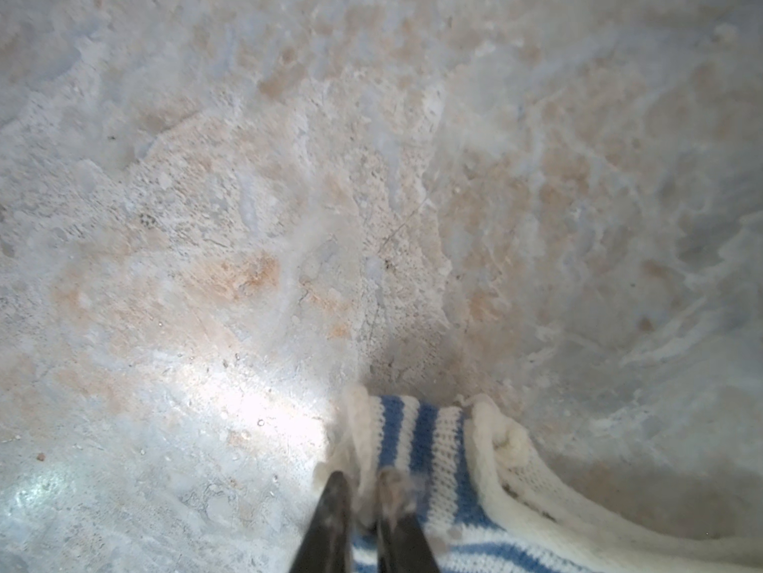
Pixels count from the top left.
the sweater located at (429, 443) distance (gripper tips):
3 centimetres
